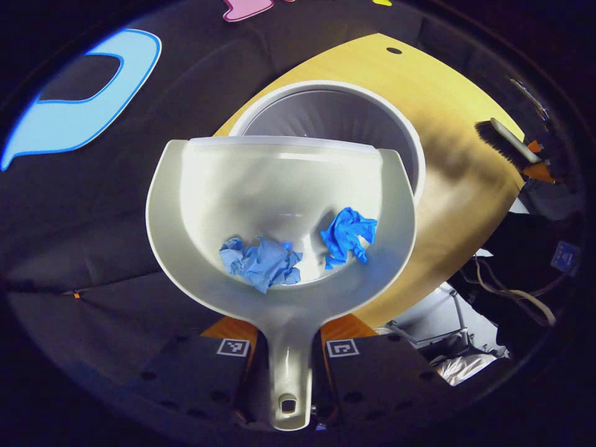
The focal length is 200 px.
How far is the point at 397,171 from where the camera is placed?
0.493 feet

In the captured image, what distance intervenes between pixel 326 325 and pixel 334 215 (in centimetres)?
9.6

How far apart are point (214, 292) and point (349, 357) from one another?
3.77 inches

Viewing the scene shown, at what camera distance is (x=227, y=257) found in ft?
0.451

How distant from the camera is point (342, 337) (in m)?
0.085

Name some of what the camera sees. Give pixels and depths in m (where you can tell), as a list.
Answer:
- grey garbage bin (338, 112)
- pale grey dustpan (238, 186): 0.148 m

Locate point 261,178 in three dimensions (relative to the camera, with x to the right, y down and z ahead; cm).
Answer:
(-2.8, -4.0, 15.0)

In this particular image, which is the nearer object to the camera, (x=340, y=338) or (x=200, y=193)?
(x=340, y=338)

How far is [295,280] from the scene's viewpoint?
0.475ft

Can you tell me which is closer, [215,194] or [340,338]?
[340,338]

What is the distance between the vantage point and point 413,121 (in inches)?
14.75

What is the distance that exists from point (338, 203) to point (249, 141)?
3.57 inches

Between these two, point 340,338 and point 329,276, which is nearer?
point 340,338

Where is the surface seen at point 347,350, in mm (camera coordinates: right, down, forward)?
(22, 62, 67)

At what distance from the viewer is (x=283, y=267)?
0.140 m

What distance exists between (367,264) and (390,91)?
52.1 cm

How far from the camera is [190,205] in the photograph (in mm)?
143

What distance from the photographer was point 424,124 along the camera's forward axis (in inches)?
14.56
